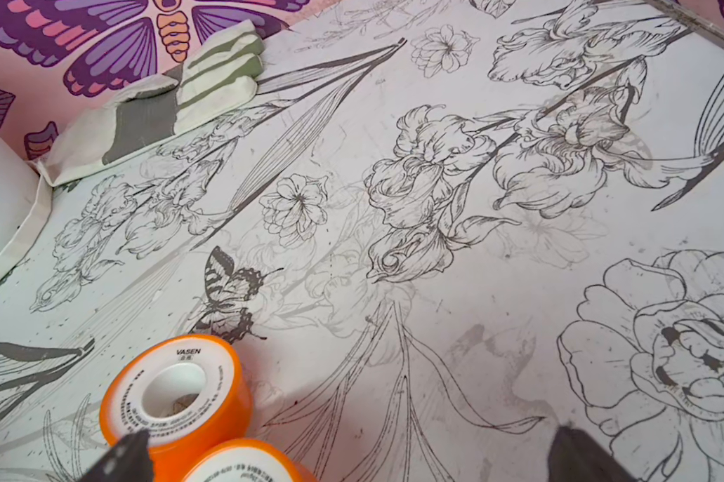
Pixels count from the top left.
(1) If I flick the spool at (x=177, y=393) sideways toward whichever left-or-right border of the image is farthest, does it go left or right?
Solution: right
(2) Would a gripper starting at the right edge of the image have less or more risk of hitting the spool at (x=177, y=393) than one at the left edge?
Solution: less
